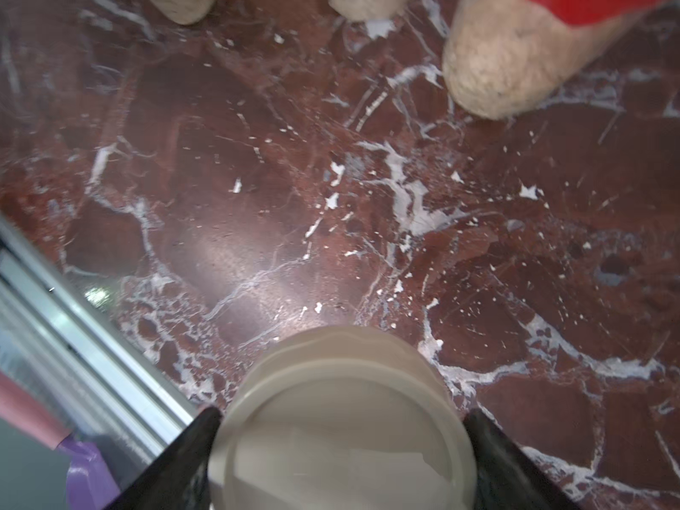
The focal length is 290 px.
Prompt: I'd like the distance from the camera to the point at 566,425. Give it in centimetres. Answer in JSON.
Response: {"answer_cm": 21.2}

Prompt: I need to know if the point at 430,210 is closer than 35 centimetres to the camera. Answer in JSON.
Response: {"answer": true}

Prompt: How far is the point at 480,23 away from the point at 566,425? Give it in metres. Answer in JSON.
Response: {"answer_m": 0.253}

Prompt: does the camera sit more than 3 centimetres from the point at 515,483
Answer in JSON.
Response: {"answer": true}

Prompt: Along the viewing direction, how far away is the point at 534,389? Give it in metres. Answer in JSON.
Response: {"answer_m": 0.214}

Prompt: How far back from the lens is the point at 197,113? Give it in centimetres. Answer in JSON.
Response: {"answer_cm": 24.6}

